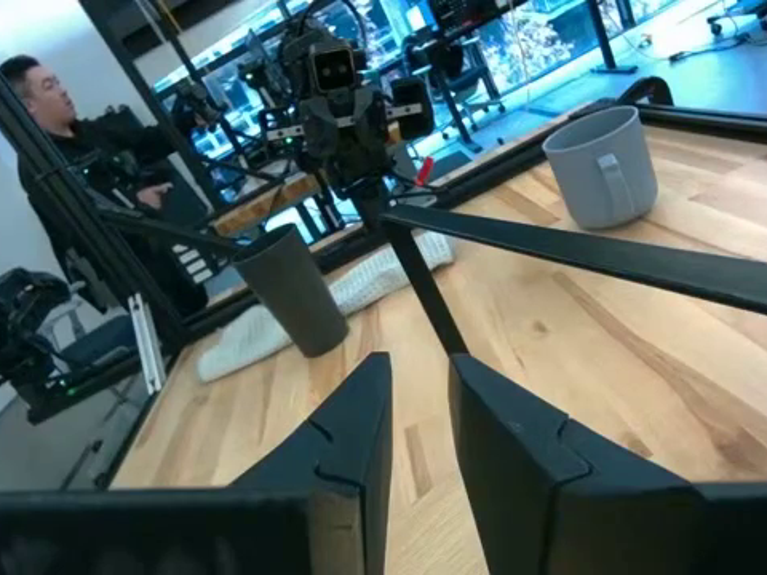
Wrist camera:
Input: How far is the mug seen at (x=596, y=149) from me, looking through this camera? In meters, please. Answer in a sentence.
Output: It's about 0.446 metres away.
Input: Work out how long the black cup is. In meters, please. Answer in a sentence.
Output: It measures roughly 0.139 metres.
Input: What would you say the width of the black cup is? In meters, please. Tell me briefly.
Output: Maybe 0.060 metres.
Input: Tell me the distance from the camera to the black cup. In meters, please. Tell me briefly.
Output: Roughly 0.504 metres.
